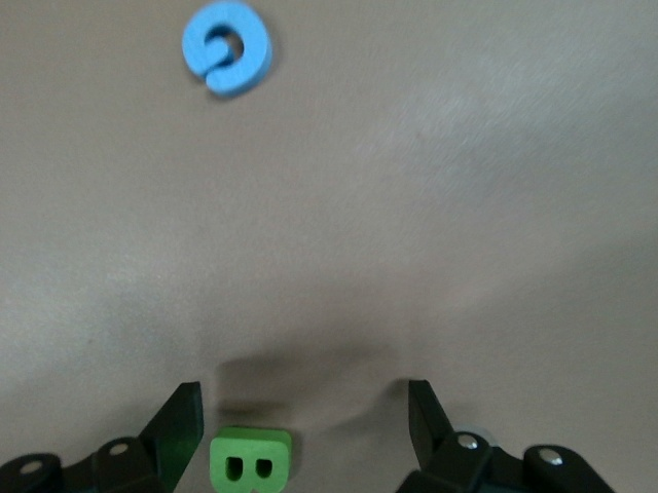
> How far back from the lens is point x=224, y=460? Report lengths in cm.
Maybe 15.4 cm.
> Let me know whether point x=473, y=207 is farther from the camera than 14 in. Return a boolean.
False
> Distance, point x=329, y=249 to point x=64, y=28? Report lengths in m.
They're about 0.139 m apart.
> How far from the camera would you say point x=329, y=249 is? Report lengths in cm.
The depth is 15.5 cm.
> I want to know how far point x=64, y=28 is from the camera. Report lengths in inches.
It's about 6.2 in away.
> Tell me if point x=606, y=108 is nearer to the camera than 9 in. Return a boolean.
True
